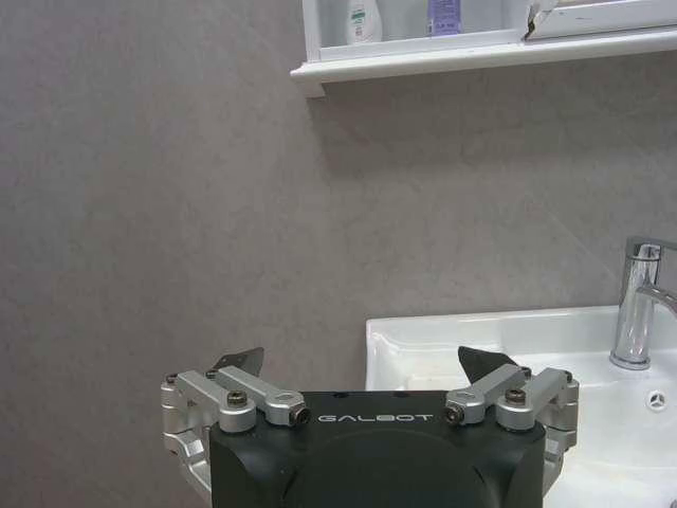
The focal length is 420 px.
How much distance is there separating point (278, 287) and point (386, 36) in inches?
16.87

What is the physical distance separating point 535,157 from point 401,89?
0.764ft

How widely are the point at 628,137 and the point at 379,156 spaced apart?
1.244 feet

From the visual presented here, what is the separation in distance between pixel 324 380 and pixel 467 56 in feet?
1.809

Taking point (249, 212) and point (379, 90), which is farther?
point (249, 212)

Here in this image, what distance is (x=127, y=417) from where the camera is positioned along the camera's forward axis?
0.780 m

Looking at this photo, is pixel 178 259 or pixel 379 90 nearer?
pixel 379 90

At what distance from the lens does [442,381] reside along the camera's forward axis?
2.072ft

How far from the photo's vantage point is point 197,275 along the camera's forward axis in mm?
716

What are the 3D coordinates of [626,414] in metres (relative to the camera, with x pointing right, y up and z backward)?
(0.399, -0.214, -0.575)

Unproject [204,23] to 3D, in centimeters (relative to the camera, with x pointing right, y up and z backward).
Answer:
(-20.8, 36.3, -63.2)

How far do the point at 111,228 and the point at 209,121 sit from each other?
252 millimetres

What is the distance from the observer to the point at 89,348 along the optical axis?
29.72 inches

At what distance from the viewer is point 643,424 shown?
571 millimetres

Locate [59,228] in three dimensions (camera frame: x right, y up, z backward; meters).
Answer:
(-0.485, 0.056, -0.713)

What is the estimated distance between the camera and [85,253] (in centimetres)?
71.9

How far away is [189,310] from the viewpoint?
28.75 inches

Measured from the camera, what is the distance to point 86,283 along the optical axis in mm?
730

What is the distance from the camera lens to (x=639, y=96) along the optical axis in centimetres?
61.4

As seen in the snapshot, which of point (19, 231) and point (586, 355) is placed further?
point (19, 231)

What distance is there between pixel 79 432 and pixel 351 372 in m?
0.541
